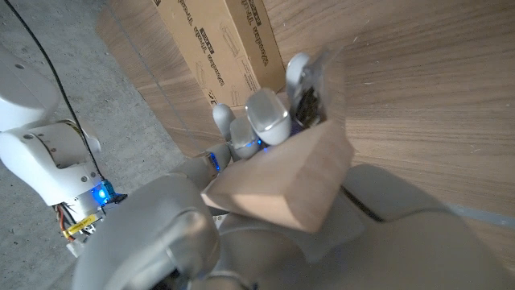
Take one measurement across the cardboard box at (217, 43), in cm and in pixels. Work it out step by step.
True size ≈ 14.9 cm
Edges: (185, 57), (269, 23)
Apparent size = √((269 − 185)² + (57 − 23)²) = 91 px
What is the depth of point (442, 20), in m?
0.164
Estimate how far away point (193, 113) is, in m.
0.581
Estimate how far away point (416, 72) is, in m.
0.196
